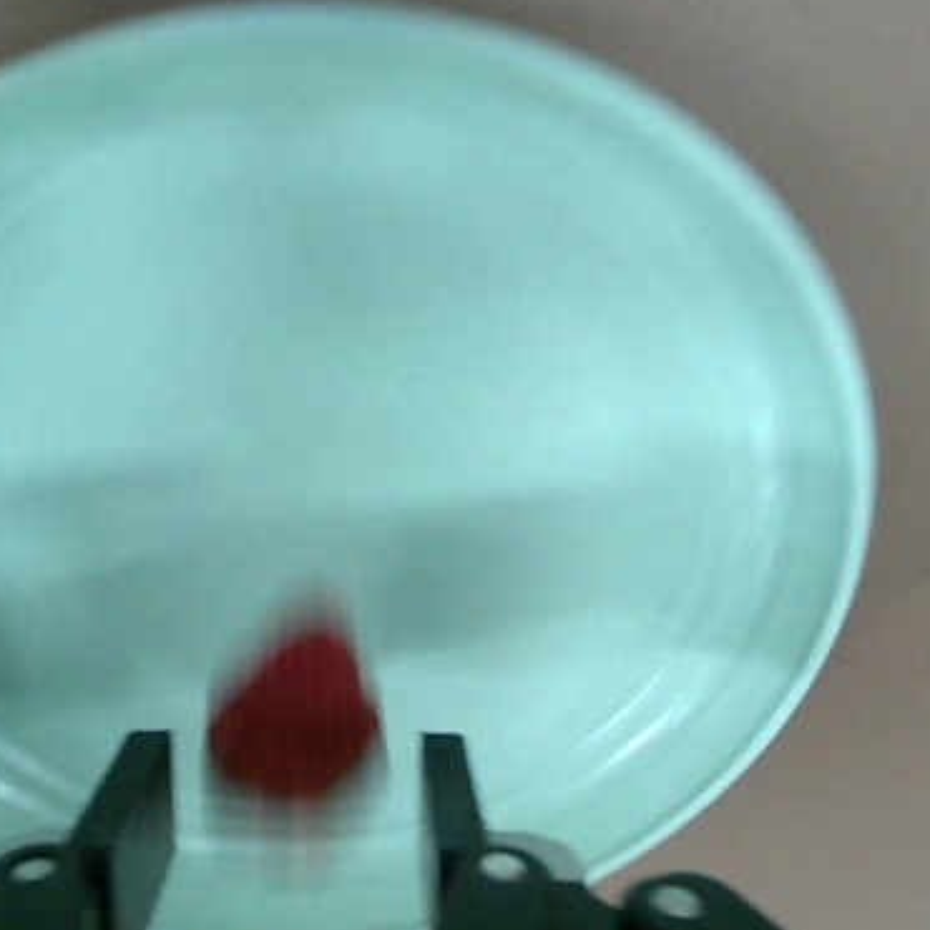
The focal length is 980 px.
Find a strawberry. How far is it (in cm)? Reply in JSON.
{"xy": [292, 732], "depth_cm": 17.2}
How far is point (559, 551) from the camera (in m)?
0.192
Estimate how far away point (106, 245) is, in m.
0.156
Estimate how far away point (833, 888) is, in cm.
26.2
